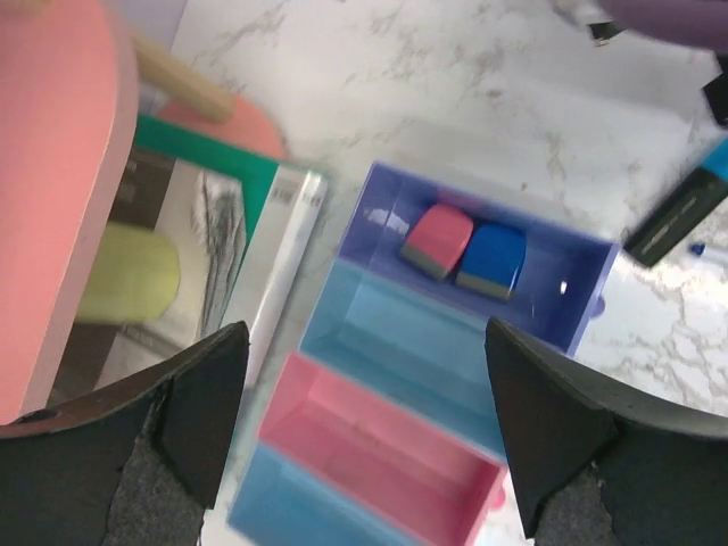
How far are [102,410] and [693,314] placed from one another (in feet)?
1.175

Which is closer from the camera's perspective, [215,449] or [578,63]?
[215,449]

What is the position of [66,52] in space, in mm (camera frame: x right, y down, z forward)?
(-166, -121, 241)

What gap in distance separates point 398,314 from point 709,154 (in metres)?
0.253

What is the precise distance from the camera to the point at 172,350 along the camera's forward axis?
0.389 m

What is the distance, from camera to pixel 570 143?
0.340 m

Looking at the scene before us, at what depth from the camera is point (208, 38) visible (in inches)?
17.90

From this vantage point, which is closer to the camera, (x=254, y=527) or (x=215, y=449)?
(x=215, y=449)

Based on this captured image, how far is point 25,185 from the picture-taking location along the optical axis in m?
0.245

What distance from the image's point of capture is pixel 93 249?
0.816 feet

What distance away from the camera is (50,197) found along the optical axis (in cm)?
23.9

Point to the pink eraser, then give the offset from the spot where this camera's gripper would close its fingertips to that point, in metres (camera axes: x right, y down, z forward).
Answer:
[438, 240], offset (0.054, -0.045, 0.193)

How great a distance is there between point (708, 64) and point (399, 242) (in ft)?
0.838

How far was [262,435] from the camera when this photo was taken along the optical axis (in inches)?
13.02

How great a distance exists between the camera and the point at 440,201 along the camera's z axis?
1.136 ft

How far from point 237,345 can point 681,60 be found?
1.206ft

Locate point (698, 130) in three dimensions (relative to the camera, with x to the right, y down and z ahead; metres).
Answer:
(0.233, -0.103, 0.313)

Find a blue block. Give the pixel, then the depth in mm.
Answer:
(491,261), 329 mm

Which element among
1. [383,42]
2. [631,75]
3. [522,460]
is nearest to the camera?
[522,460]
